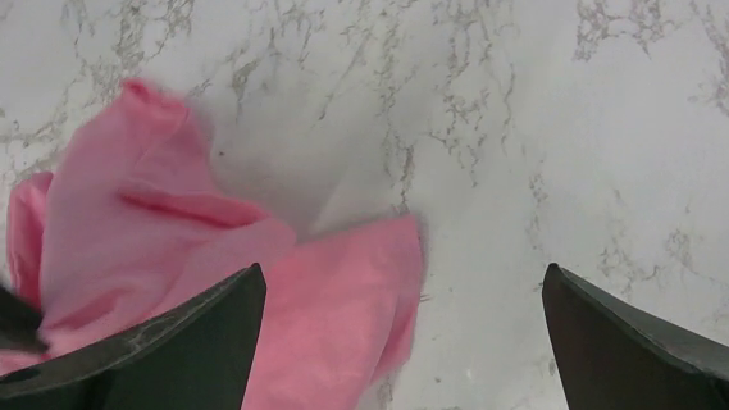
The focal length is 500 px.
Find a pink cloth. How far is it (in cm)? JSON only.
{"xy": [118, 236], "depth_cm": 30.3}
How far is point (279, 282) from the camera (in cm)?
35.1
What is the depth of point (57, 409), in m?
0.063
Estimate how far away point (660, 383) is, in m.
0.081
